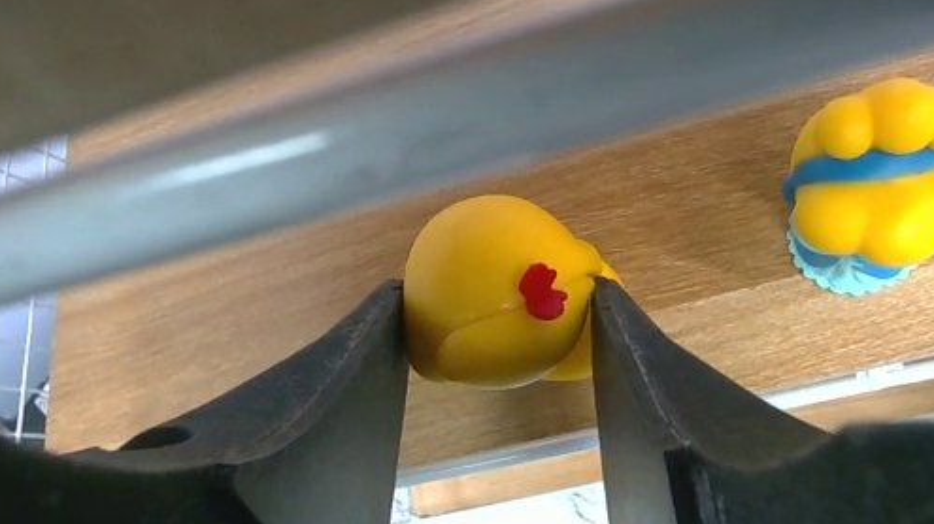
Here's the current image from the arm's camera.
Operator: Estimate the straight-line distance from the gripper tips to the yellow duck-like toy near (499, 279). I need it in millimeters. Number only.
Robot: 24
